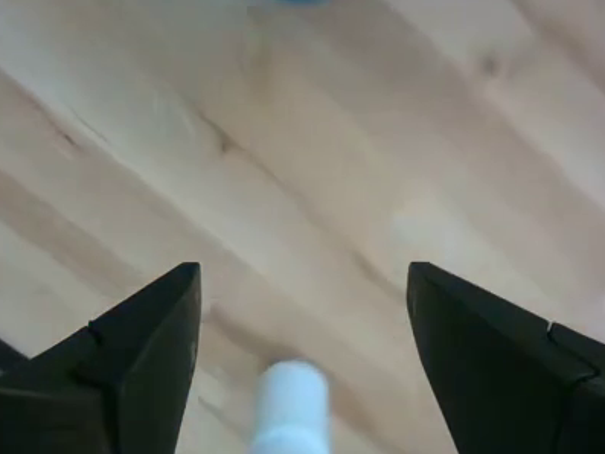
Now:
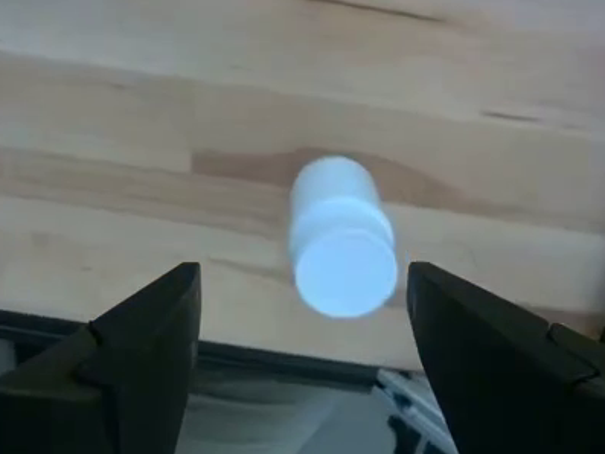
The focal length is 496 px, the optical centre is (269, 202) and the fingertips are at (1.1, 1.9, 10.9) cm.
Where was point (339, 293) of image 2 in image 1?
out of view
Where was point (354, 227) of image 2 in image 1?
out of view
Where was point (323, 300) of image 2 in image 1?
out of view
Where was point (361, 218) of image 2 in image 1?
out of view
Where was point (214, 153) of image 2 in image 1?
[226, 313]
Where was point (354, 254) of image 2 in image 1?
out of view
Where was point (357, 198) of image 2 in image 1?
[314, 432]
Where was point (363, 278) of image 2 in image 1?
out of view
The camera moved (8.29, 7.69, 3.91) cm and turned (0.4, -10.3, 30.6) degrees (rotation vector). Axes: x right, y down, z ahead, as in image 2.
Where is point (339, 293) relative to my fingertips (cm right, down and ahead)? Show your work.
Same point in image 1: out of view, so can't triangulate
Depth by eye: about 17.2 cm
Right of the camera = (x - centre x) * depth / focal length = (339 - 269) * 17.2 / 496 = 2.4 cm
Down from the camera = (y - centre y) * depth / focal length = (293 - 202) * 17.2 / 496 = 3.2 cm
Offset = (right, down, depth) - fingertips = (2.4, 3.2, 17.2) - (1.1, 1.9, 10.9) = (1.3, 1.3, 6.3) cm
If I closed now, would that point be between the fingertips? no
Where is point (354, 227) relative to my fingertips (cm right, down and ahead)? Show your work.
Same point in image 1: out of view, so can't triangulate
Depth by eye: about 16.4 cm
Right of the camera = (x - centre x) * depth / focal length = (354 - 269) * 16.4 / 496 = 2.8 cm
Down from the camera = (y - centre y) * depth / focal length = (227 - 202) * 16.4 / 496 = 0.8 cm
Offset = (right, down, depth) - fingertips = (2.8, 0.8, 16.4) - (1.1, 1.9, 10.9) = (1.7, -1.1, 5.5) cm
If I closed now, would that point be between the fingertips? no
